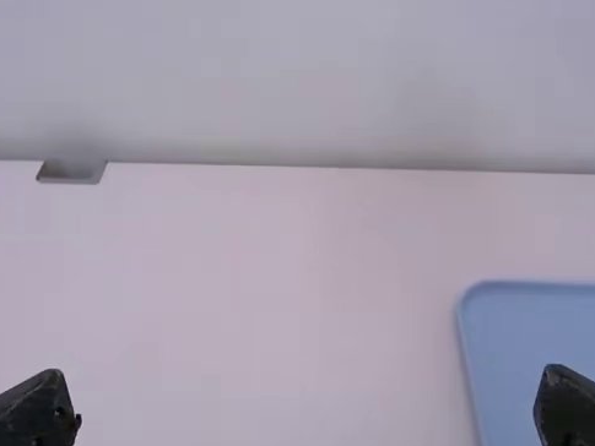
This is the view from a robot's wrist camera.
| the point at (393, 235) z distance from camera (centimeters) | 43 |
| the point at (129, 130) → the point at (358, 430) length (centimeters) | 36 |
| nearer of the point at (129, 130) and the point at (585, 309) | point at (585, 309) |
